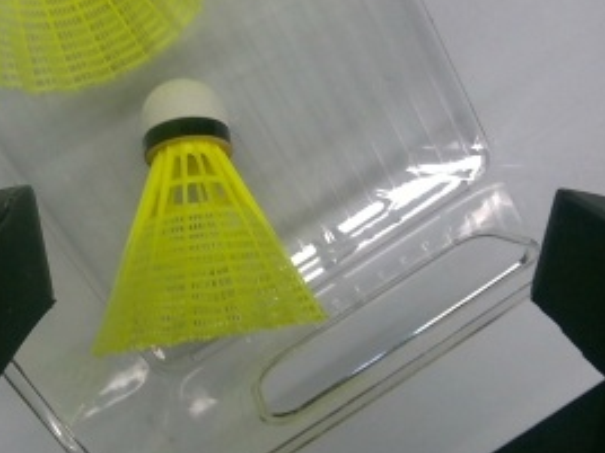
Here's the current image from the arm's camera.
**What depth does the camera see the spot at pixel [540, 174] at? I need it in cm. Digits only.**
20.4

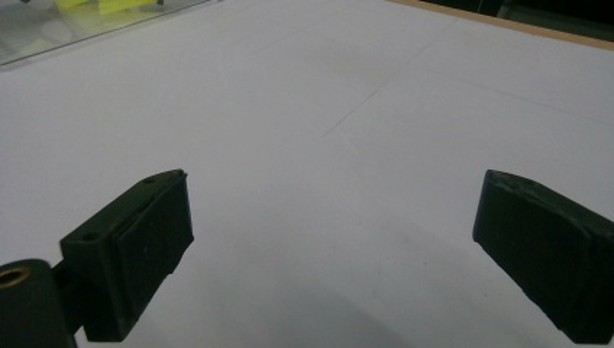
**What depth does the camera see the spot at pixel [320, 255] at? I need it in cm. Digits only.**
14.1

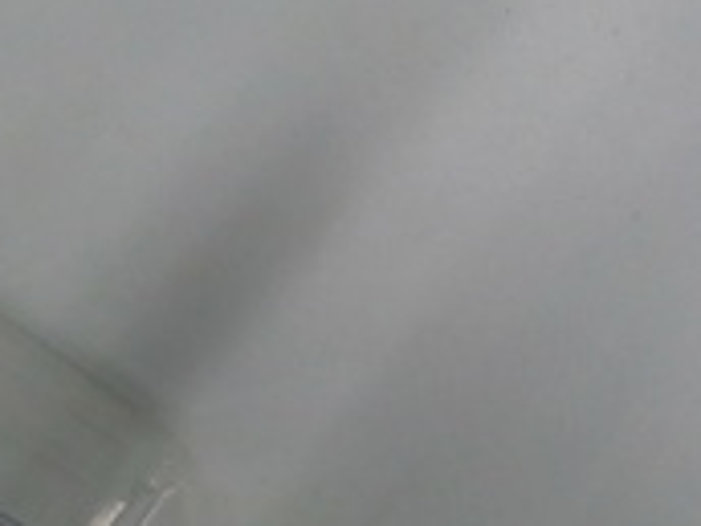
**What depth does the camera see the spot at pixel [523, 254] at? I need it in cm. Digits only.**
18.3

